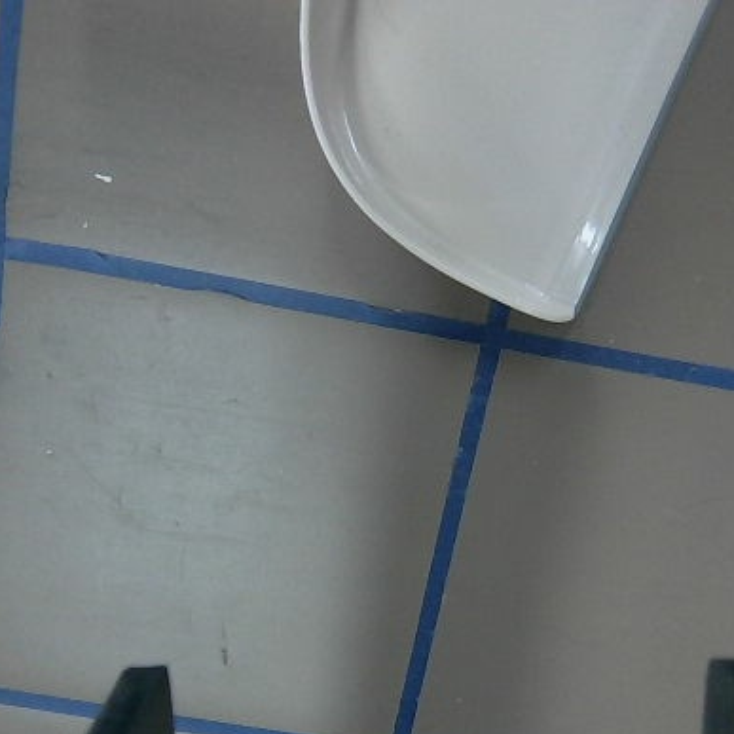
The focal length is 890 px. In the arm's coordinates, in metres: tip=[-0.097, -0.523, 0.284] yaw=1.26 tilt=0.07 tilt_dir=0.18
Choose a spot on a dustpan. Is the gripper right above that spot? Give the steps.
Dustpan: pixel (494, 135)
Going straight down, the gripper lands at: (391, 381)
Gap right in the image ≈ 0.048 m
Gap up in the image ≈ 0.112 m
Image right, in the arm's axes = (cos(yaw), sin(yaw)) = (cos(1.26), sin(1.26)) = (0.306, 0.952)
Image up, in the arm's axes = (-sin(yaw), cos(yaw)) = (-0.952, 0.306)
Move = gap right · image right + gap up · image up = 0.048 · (0.306, 0.952) + 0.112 · (-0.952, 0.306) = (-0.092, 0.080) m
Goal = tip + move = (-0.097, -0.523) + (-0.092, 0.080) = (-0.189, -0.443) m
Distance to move = √((-0.092)² + 0.080²) = 0.122 m
Lined up (within 0.02 m)? 0.122 ≥ 0.02, so no
